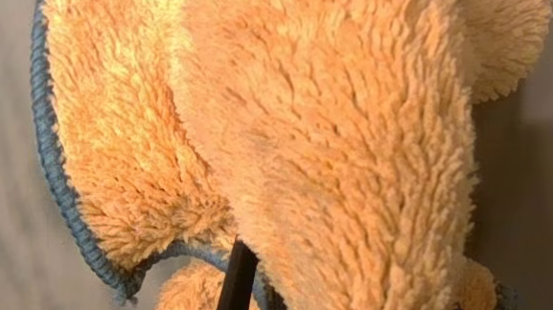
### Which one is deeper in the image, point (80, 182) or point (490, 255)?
point (490, 255)

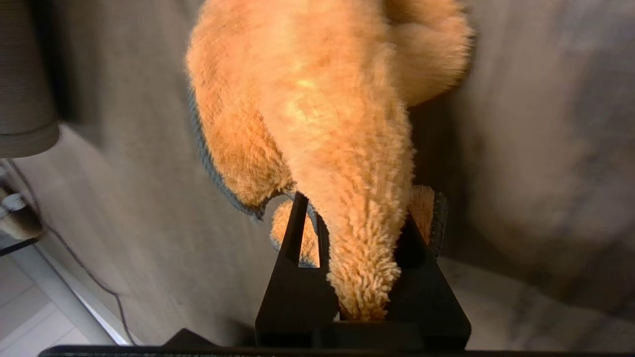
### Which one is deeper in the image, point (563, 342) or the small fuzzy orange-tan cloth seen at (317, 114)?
point (563, 342)

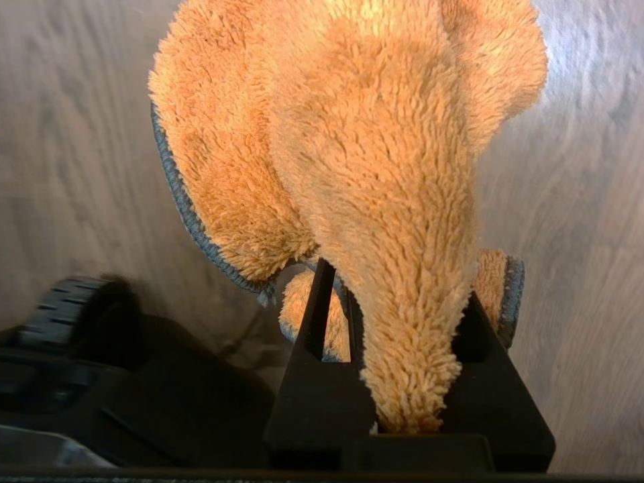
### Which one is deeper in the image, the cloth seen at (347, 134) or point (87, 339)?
point (87, 339)

